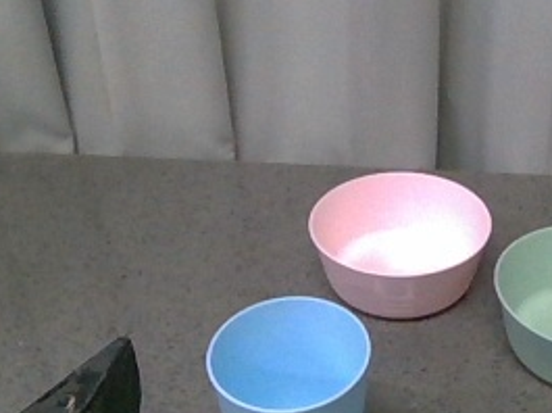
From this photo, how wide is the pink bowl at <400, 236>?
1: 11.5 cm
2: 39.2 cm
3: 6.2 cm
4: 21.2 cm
1
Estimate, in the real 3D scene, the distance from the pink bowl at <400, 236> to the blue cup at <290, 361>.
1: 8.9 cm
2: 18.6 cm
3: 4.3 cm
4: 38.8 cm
2
